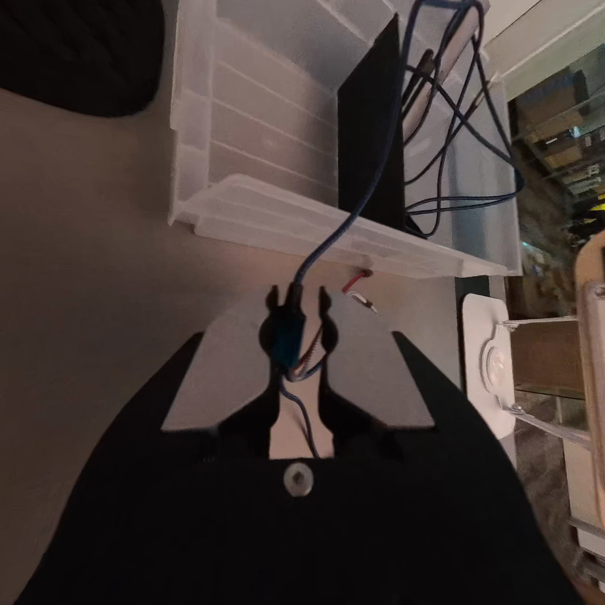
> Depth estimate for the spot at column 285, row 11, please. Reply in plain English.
The spot at column 285, row 11 sits 204 mm from the camera.
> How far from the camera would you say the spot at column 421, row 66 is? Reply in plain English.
Measured from the camera, the spot at column 421, row 66 is 218 mm away.
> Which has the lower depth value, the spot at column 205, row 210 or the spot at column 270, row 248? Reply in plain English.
In this photo, of the spot at column 205, row 210 and the spot at column 270, row 248, the one closer to the camera is the spot at column 205, row 210.
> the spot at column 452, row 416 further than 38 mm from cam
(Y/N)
Y
